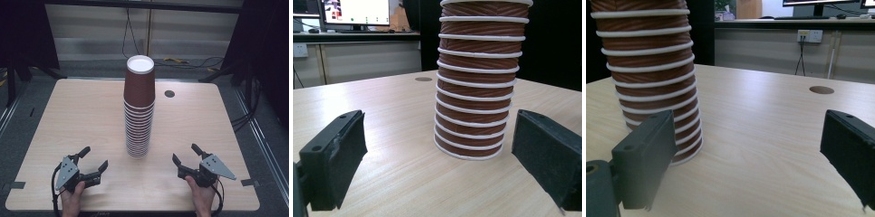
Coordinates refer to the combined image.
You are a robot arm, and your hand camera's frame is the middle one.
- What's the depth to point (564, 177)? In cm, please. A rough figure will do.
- roughly 7 cm
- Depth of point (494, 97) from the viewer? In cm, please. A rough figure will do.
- roughly 20 cm
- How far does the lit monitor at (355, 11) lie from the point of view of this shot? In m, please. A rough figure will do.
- roughly 1.63 m
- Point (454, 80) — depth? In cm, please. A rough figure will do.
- roughly 20 cm
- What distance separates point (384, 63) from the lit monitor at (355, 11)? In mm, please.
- roughly 521 mm
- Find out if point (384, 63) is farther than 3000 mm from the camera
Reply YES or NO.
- NO
